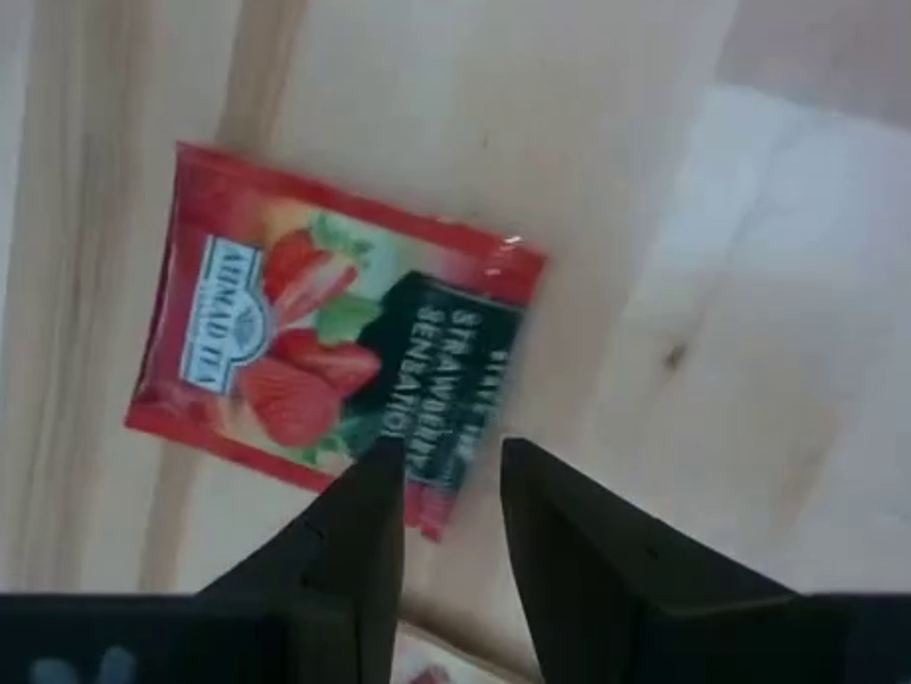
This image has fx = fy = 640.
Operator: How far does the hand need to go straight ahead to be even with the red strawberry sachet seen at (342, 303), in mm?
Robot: 29 millimeters
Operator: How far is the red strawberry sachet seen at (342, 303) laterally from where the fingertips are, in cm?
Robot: 2.1 centimeters to the left
